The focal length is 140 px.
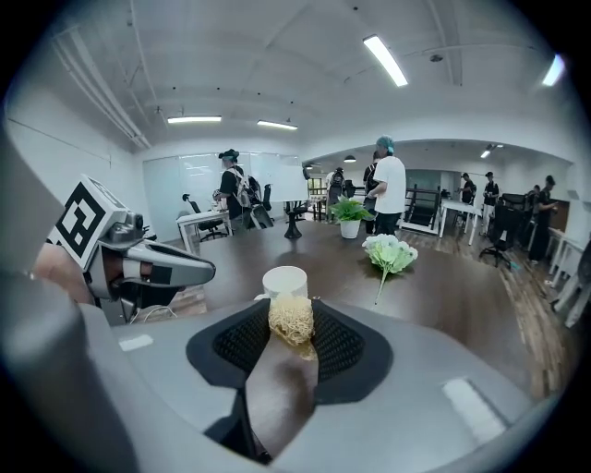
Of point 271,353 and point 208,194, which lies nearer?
point 271,353

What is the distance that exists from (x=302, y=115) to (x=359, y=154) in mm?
2244

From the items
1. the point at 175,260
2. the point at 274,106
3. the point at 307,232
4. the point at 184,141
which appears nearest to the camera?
the point at 175,260

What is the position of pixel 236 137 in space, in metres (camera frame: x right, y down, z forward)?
(-1.718, -2.867, 3.566)

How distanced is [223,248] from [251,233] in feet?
0.794

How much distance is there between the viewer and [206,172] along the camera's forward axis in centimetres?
335.7

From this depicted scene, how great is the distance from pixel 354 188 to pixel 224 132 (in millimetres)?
4020

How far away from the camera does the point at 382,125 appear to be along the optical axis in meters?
2.538

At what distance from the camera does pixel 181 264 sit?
0.386 feet

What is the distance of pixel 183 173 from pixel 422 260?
463.2 centimetres

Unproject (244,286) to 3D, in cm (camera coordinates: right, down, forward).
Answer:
(-13.5, 14.9, 35.5)

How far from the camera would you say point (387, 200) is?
1.235 m

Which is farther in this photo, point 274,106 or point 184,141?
point 274,106

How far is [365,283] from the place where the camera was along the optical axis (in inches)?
13.29

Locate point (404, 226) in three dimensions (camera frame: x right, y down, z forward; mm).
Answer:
(2638, -129, 2840)

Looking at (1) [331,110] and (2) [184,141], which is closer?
(2) [184,141]

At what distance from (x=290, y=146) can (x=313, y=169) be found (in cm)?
134.3

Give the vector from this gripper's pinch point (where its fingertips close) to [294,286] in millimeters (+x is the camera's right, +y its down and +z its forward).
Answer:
(7, 35, 110)

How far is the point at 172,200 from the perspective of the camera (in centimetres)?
295.6

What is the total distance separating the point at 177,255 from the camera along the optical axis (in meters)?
0.154

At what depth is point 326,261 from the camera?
46.4 centimetres

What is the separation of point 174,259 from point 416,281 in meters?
0.515

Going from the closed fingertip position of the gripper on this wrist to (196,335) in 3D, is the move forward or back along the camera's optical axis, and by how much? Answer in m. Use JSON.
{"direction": "back", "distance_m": 0.061}

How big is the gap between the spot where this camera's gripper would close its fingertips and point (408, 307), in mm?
310

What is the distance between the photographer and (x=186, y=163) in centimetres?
299.5

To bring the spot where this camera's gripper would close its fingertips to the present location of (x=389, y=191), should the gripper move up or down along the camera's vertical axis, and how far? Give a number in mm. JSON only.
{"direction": "up", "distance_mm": 456}

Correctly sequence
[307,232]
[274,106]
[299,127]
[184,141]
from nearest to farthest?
1. [307,232]
2. [184,141]
3. [274,106]
4. [299,127]
